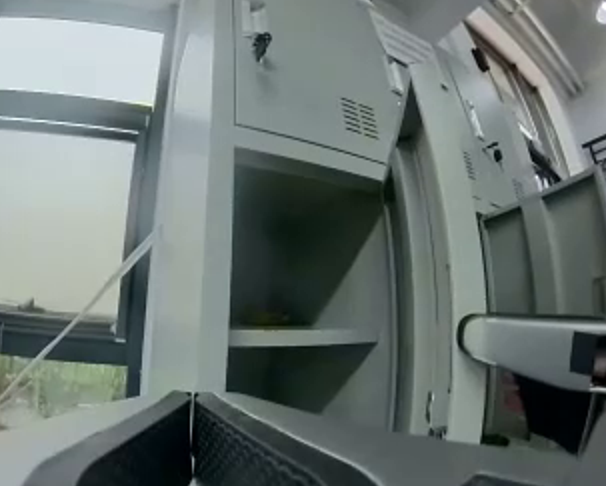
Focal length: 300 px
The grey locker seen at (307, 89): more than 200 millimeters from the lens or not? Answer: Yep.
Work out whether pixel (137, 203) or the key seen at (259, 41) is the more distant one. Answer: Pixel (137, 203).
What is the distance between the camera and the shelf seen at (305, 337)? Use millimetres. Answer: 341 millimeters.
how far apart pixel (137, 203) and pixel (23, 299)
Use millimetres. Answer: 594 millimeters.
